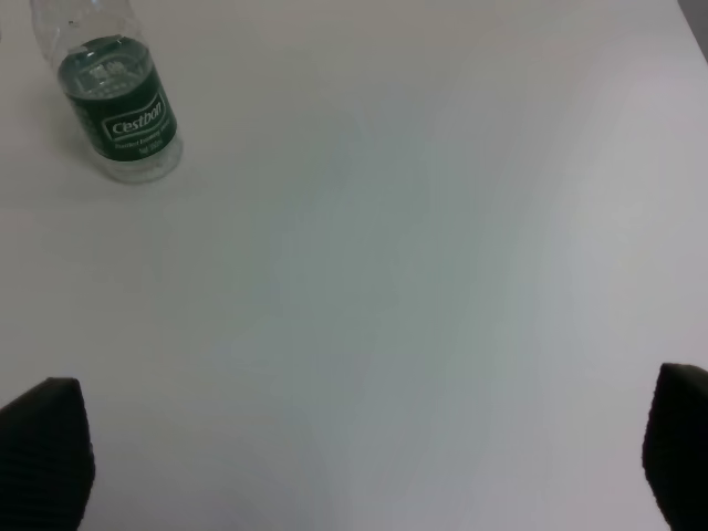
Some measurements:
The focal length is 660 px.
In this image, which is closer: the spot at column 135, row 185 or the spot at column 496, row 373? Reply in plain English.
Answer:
I'd say the spot at column 496, row 373.
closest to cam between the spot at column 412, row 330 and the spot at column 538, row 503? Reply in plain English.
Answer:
That would be the spot at column 538, row 503.
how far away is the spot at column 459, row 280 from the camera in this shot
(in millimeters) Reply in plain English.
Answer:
386mm, roughly.
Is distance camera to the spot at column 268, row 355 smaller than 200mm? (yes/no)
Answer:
no
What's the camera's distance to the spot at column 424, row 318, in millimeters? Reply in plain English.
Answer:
Roughly 371mm.
